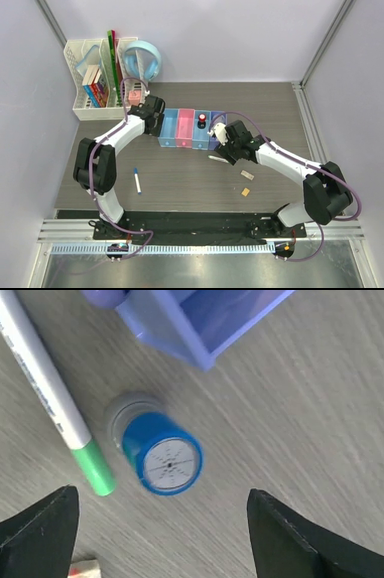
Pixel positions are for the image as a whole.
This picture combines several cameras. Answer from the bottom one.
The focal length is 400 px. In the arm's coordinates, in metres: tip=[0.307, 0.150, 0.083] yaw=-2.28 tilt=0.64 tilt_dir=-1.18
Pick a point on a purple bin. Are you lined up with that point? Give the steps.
Purple bin: at (178, 330)
Going straight down, the gripper lands at: (157, 489)
Error right in the image ≈ 0.003 m
Error up in the image ≈ 0.059 m
Image right, in the arm's axes = (cos(yaw), sin(yaw)) = (cos(-2.28), sin(-2.28)) = (-0.651, -0.759)
Image up, in the arm's axes = (-sin(yaw), cos(yaw)) = (0.759, -0.651)
Move = error right × image right + error up × image up = 0.003 × (-0.651, -0.759) + 0.059 × (0.759, -0.651) = (0.043, -0.041) m
Goal = tip + move = (0.307, 0.150) + (0.043, -0.041) = (0.350, 0.109) m
Length of the move = √(0.043² + (-0.041)²) = 0.059 m
Lined up (within 0.02 m)? 0.059 ≥ 0.02, so no
